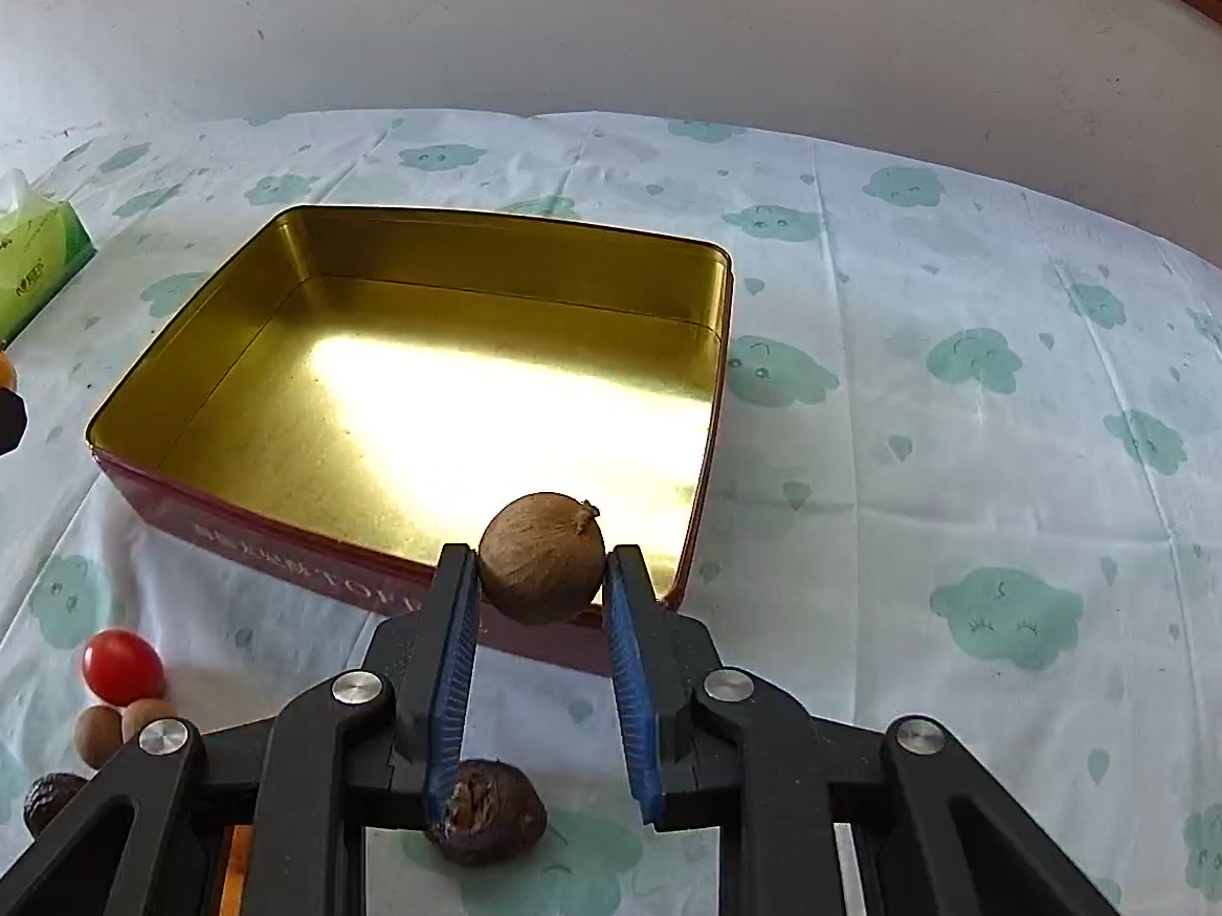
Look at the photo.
| the small brown round fruit at pixel (539, 551) width estimate | 2 cm |
| the red tomato at pixel (120, 665) depth | 18 cm |
| depth to the large dark wrinkled fruit at pixel (498, 816) | 15 cm |
| depth reading for the small brown round fruit at pixel (539, 551) | 11 cm |
